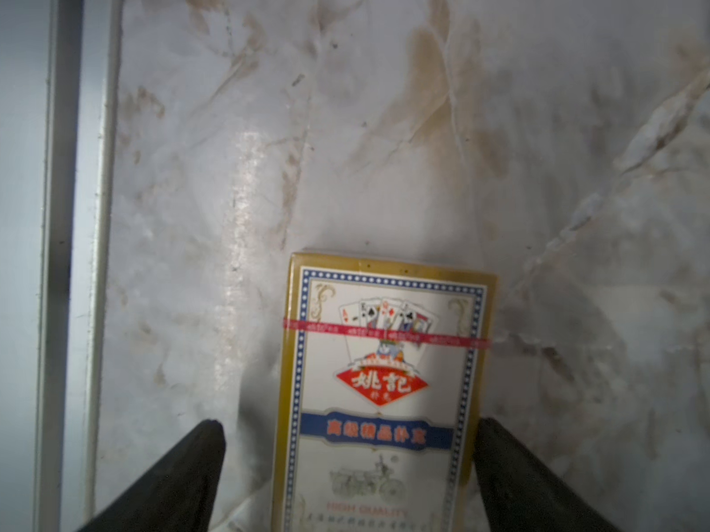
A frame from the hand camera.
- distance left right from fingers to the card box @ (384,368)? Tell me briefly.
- Roughly 0.9 centimetres right.
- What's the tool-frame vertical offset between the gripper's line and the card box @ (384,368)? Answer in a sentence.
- Shift 2.4 centimetres up to line up.
